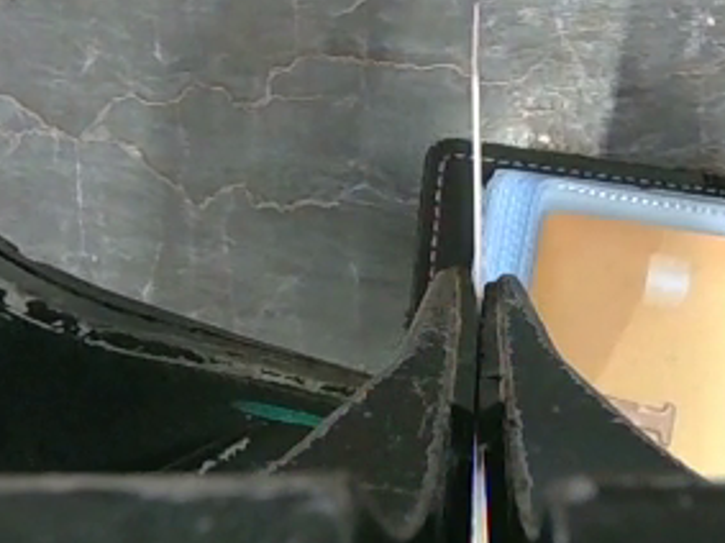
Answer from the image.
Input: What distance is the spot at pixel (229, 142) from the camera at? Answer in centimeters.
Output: Depth: 26 cm.
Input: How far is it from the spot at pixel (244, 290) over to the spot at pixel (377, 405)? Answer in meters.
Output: Around 0.16 m.
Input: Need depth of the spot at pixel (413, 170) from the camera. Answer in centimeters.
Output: Somewhere near 24 cm.
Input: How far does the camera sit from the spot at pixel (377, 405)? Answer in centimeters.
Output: I'd say 10 cm.
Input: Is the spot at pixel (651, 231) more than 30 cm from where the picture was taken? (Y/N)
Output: N
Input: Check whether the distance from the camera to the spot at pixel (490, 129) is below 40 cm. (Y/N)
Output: Y
